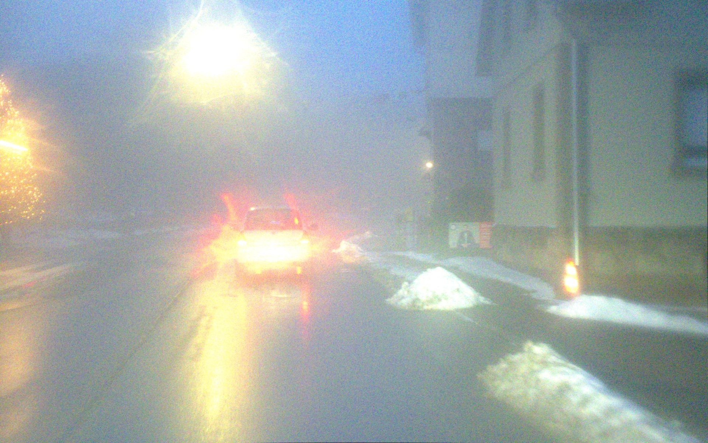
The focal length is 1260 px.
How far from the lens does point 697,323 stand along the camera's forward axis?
17.0 metres

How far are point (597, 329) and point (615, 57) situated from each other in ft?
19.9

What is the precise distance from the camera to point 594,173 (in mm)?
19358

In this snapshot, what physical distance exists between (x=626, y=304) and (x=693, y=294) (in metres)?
2.82

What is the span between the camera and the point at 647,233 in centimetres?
1932

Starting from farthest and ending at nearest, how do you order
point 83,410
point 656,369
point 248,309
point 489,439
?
point 248,309 > point 656,369 > point 83,410 > point 489,439

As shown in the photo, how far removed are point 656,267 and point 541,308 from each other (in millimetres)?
2721

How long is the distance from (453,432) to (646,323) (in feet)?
29.9

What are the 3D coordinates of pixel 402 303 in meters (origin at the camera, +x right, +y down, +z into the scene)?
(0.74, 1.23, 18.20)

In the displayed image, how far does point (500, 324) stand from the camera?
15124 millimetres

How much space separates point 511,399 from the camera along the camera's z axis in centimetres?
949

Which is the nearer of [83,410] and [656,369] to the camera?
[83,410]

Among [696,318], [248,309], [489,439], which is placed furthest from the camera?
[248,309]

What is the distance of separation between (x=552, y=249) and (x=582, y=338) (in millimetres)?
7122

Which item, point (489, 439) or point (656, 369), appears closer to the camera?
point (489, 439)

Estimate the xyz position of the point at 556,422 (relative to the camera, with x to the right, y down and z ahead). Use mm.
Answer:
(1351, 1338, 8313)

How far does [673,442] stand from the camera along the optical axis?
6989 millimetres

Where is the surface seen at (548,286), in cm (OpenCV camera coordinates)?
(271, 96, 1745)

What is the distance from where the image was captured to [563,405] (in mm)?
8516

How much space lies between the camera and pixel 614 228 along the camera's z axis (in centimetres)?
1935

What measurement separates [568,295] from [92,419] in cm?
986

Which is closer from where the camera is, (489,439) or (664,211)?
(489,439)

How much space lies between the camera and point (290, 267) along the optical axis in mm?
24785
